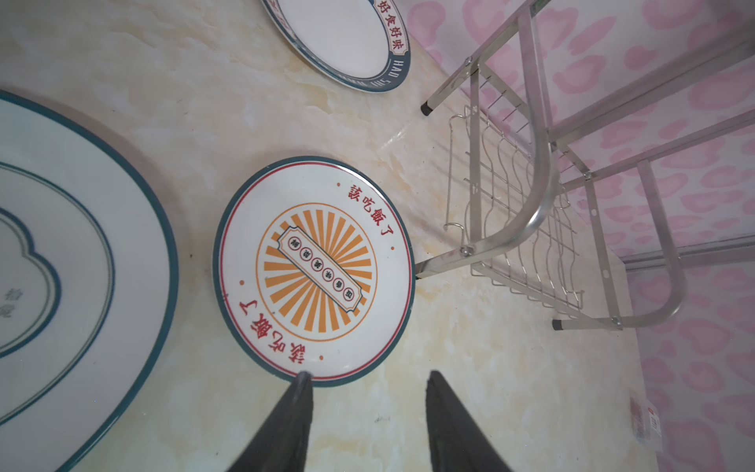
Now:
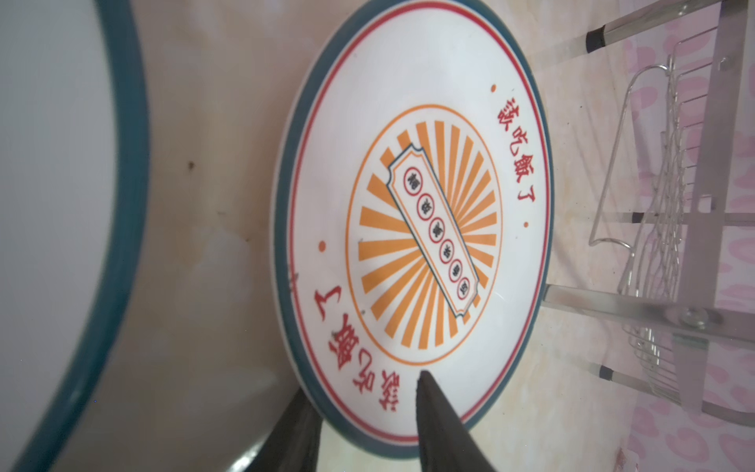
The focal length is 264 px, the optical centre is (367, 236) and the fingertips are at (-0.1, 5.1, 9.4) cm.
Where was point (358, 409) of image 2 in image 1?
[273, 359]
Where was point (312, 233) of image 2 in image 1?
[235, 277]
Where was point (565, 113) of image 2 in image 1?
[419, 157]
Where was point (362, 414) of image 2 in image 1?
[277, 362]
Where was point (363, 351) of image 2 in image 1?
[276, 332]
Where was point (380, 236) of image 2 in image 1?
[278, 274]
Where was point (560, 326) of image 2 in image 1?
[475, 293]
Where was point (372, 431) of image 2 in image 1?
[285, 370]
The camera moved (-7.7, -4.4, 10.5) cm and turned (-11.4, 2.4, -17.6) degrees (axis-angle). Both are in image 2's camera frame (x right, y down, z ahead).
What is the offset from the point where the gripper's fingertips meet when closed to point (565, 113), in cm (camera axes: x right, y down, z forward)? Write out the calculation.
Match in image 1: (419, 157)
Lens distortion: small
Corrected for the turn = (419, 157) rotated by (11.4, -2.4, 17.6) degrees = (442, 117)
Parallax in x = 442 - 565 = -123 px
Pixels from centre = 442 - 367 = 75 px
Depth = (focal length * move right - pixels from centre * move ahead) / parallax = (264 * (-7.7) - 75 * 10.5) / (-123) = (-2032.8 - 787.5) / (-123) = -2820.3 / (-123) = 22.9 cm
Right of the camera ~ 17.3 cm
Down from the camera ~ -10.0 cm
Offset = (right, down, depth) - fingertips = (17.3, -10.0, 22.9) - (-0.1, 5.1, 9.4) = (17.4, -15.1, 13.5) cm
If I closed now, would that point be between the fingertips? no
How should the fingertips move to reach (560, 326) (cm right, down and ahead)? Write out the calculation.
Match in image 1: (475, 293)
Lens distortion: small
Corrected for the turn = (475, 293) rotated by (11.4, -2.4, 17.6) degrees = (446, 267)
Parallax in x = 446 - 560 = -114 px
Pixels from centre = 446 - 367 = 79 px
Depth = (focal length * move right - pixels from centre * move ahead) / parallax = (264 * (-7.7) - 79 * 10.5) / (-114) = (-2032.8 - 829.5) / (-114) = -2862.3 / (-114) = 25.1 cm
Right of the camera ~ 18.5 cm
Down from the camera ~ 8.1 cm
Offset = (right, down, depth) - fingertips = (18.5, 8.1, 25.1) - (-0.1, 5.1, 9.4) = (18.6, 3.0, 15.7) cm
If I closed now, would that point be between the fingertips? no
